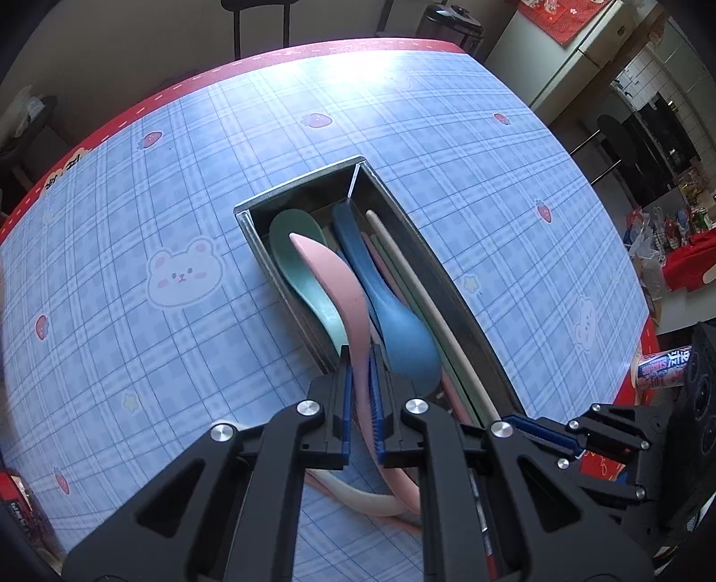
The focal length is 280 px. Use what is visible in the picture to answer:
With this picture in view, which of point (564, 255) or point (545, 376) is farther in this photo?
point (564, 255)

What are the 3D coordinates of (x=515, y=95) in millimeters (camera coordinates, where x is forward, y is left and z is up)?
(346, -284, 345)

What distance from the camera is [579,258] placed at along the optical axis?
259 millimetres

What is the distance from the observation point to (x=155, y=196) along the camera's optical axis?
183 mm

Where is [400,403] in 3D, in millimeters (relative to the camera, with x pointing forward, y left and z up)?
(82, -14, -37)

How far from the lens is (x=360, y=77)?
27.0 cm

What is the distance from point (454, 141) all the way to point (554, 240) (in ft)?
0.524

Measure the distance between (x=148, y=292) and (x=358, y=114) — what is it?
25.5cm

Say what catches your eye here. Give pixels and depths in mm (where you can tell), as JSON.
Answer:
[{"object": "blue spoon", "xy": [402, 331], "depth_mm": 169}, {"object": "green spoon", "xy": [296, 255]}, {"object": "pink spoon", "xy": [331, 278], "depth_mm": 107}, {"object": "long metal tray", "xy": [296, 194], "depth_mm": 169}]

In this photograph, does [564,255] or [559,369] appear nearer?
[559,369]

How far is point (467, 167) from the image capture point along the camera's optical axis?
0.834ft

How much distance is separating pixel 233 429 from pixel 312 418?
0.077 feet

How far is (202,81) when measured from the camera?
0.752 ft

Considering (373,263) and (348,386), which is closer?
(348,386)

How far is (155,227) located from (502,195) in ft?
1.088

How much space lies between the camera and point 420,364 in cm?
16.6

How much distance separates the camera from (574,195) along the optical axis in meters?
0.295

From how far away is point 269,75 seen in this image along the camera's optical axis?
246 mm
